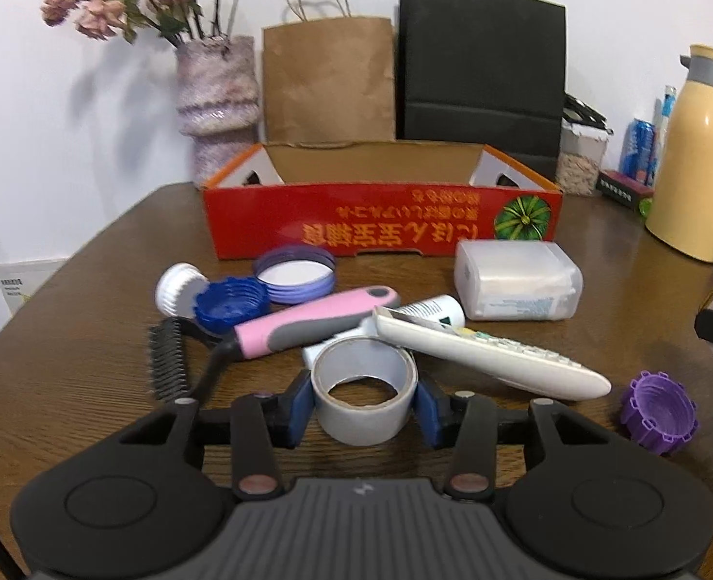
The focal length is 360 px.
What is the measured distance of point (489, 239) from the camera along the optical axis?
315 millimetres

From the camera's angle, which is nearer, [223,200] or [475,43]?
[223,200]

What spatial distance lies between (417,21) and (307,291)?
0.42 metres

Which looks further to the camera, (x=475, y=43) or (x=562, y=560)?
(x=475, y=43)

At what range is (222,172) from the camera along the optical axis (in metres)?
0.33

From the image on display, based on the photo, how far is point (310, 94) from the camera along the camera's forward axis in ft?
1.64

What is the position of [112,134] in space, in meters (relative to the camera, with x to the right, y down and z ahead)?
(-0.500, -0.315, 0.565)

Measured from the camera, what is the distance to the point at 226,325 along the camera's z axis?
21.7cm

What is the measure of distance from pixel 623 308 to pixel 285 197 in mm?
313

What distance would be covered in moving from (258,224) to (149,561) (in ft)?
0.97

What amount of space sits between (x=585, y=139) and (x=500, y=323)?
1.531 ft

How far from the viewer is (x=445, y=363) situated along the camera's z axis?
0.21 meters

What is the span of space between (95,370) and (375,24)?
0.56 meters

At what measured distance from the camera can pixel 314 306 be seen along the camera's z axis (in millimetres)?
226

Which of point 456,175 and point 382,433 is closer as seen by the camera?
point 382,433

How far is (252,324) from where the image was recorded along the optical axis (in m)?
0.21

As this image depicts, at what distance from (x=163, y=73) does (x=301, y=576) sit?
73.7 centimetres

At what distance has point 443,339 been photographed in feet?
0.50

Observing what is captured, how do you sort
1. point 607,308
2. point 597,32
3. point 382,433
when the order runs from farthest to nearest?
point 597,32, point 607,308, point 382,433

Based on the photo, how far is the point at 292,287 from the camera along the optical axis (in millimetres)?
262

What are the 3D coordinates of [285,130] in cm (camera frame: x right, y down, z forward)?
(-11.6, -25.7, 53.7)

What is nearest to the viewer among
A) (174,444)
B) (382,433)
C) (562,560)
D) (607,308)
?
(562,560)

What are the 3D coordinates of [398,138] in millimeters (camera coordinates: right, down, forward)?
(64, -235, 524)
